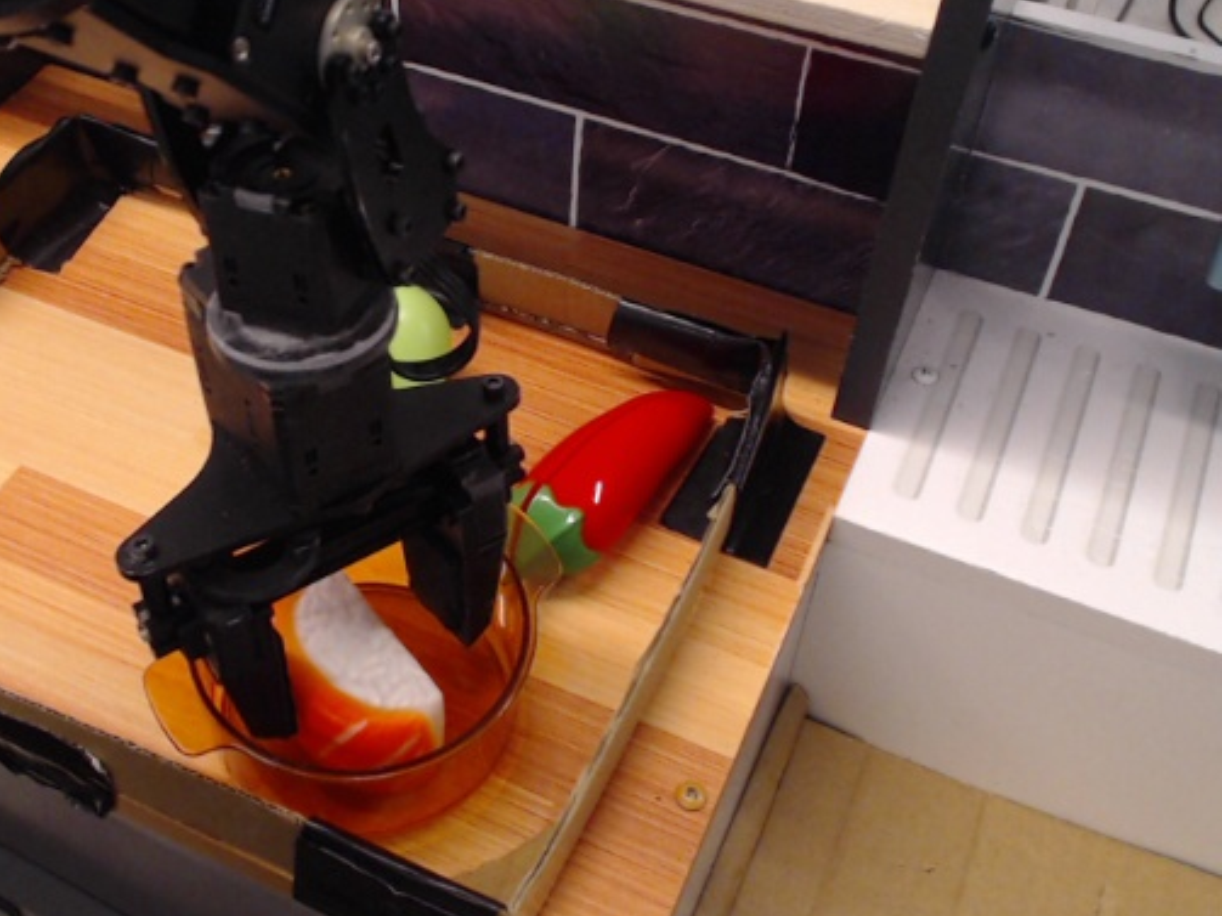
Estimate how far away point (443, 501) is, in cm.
35.3
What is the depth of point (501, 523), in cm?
35.7
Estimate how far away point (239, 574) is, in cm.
33.6
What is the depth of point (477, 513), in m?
0.35
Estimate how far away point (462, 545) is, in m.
0.35
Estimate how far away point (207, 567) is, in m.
0.33
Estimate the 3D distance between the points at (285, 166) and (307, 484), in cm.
7.1
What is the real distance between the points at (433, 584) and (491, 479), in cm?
4.5
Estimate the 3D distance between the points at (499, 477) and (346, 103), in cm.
12.3
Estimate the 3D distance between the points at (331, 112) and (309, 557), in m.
0.12
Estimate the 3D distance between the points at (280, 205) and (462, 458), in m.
0.10
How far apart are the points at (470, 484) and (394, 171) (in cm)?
9.4
